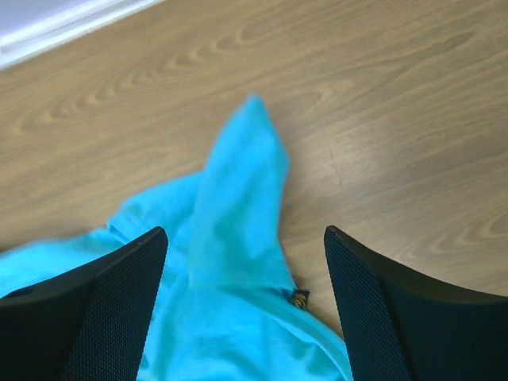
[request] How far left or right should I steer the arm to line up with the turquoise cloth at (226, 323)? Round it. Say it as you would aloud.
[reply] two centimetres to the left
